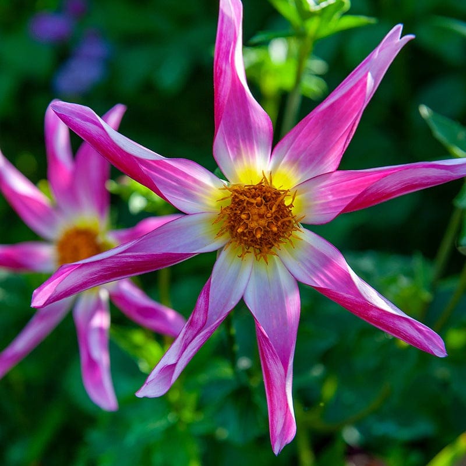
I'm wondering how far the flower stem at (297, 87) is from pixel (36, 102). [centimeters] No need to be exact. Just the number. 25
How far away does the flower stem at (297, 87) sit from the point where this was shot in centimeters? No need to be exact. Just the number. 33
Is the narrow pointed petal at (275, 342) set back farther from the camera than the purple blossom in background at (83, 66)? Reply YES or NO. NO
Let me check the distance from the green leaf at (345, 24) to pixel (230, 83). [centimeters] No need to be exact. Just the number. 5
Guess how far the green leaf at (345, 24) is from the lens. [centimeters] No need to be exact. Just the number. 31
Of the two, the orange disc floret at (258, 217) and pixel (36, 102), which one is farther back? pixel (36, 102)
